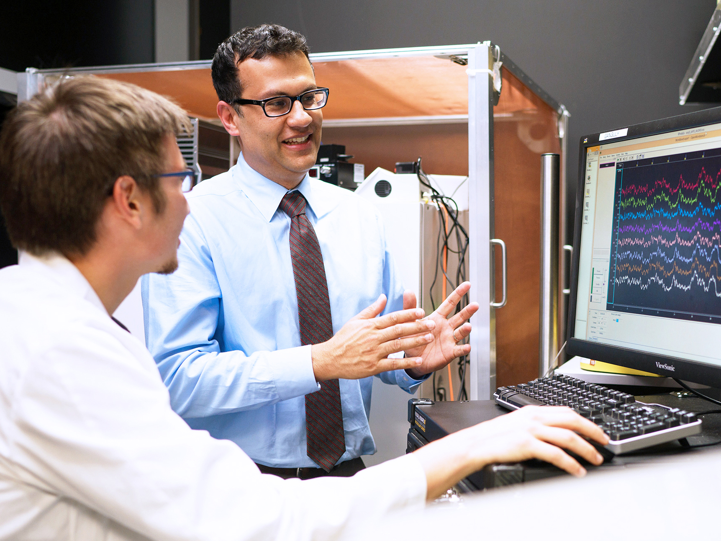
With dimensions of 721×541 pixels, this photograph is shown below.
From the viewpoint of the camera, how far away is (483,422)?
2.72 feet

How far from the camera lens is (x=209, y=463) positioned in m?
0.64

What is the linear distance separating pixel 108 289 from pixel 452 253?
1.84 m

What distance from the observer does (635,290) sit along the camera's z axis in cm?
105

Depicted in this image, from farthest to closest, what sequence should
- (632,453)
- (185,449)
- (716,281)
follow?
(716,281) > (632,453) > (185,449)

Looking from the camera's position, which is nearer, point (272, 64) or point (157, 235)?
point (157, 235)

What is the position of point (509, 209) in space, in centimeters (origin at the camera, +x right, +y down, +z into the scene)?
(45, -18, 181)

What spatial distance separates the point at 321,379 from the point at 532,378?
1.16m

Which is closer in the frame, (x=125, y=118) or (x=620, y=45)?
(x=125, y=118)

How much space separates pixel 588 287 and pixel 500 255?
27.2 inches

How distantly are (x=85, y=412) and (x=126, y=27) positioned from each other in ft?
12.6

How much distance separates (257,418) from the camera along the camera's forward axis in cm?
132

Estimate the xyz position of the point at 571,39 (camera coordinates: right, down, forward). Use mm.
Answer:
(1139, -1246, 3268)

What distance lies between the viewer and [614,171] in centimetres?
110

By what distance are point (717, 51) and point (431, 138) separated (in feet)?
4.08

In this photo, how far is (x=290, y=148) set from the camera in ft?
4.78

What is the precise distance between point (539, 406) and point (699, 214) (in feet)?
1.41

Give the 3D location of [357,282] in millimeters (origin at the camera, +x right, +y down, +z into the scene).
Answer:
(-8, 31, 1505)

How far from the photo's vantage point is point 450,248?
2456mm

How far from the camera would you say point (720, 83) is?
7.76ft

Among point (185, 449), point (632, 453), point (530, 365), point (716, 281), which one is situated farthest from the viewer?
point (530, 365)

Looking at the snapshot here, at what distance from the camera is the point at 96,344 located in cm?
62

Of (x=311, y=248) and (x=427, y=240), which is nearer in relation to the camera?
(x=311, y=248)
